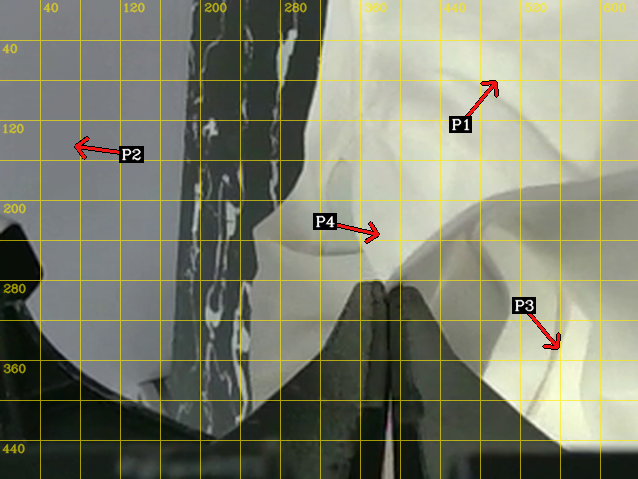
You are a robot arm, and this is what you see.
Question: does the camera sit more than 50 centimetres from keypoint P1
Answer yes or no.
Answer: No.

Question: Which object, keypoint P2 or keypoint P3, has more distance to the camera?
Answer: Keypoint P2.

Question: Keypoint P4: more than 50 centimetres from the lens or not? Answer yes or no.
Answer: No.

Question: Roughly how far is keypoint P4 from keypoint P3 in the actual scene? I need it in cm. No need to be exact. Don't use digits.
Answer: Nine centimetres.

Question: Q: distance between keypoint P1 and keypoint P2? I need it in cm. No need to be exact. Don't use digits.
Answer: Thirty-six centimetres.

